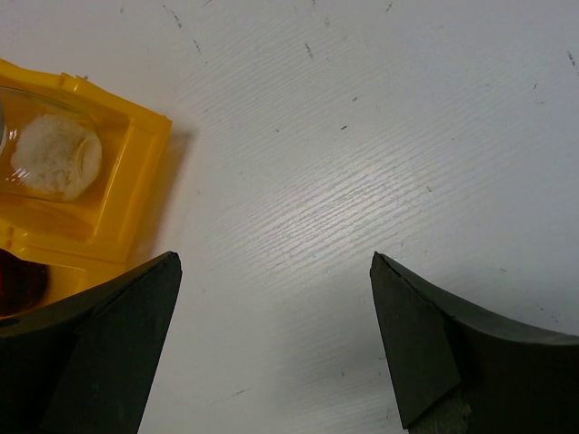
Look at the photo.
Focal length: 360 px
What's farther from the viewpoint: the spot at pixel (238, 133) or the spot at pixel (445, 62)?

The spot at pixel (238, 133).

How far off is the spot at pixel (227, 64) from whoever took this picture?

296 mm.

depth from camera for the spot at pixel (88, 326)

82 mm.

